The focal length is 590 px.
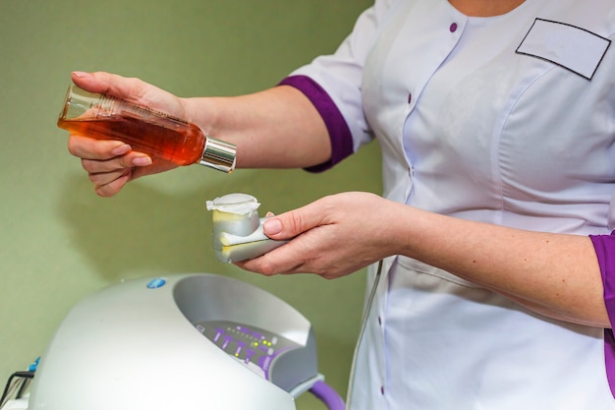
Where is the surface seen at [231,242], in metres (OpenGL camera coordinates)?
(-0.09, -0.04, -0.69)

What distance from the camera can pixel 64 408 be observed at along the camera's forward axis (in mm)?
692

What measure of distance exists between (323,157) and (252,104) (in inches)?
6.8

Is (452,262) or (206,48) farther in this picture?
(206,48)

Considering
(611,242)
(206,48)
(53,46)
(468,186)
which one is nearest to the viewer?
(611,242)

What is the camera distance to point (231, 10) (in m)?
1.20

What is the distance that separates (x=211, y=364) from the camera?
76 centimetres

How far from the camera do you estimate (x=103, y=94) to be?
764mm

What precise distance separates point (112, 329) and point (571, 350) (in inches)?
24.2

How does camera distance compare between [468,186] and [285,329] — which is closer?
[468,186]

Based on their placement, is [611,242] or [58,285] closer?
[611,242]

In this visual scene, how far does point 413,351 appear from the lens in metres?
0.91

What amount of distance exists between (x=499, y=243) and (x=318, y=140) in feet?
1.34

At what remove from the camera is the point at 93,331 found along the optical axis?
2.61 feet

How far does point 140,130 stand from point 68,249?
1.44 feet

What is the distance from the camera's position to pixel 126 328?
0.81 metres

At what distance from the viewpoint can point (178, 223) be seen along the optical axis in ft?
4.00

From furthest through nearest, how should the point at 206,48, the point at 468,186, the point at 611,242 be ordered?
the point at 206,48, the point at 468,186, the point at 611,242

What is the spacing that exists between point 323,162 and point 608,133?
506mm

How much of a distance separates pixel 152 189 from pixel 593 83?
2.66 feet

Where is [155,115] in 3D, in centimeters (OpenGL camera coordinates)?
(-20, 12, -76)

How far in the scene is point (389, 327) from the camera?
0.94m

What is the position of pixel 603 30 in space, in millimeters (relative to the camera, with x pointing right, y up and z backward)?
(361, 212, -715)
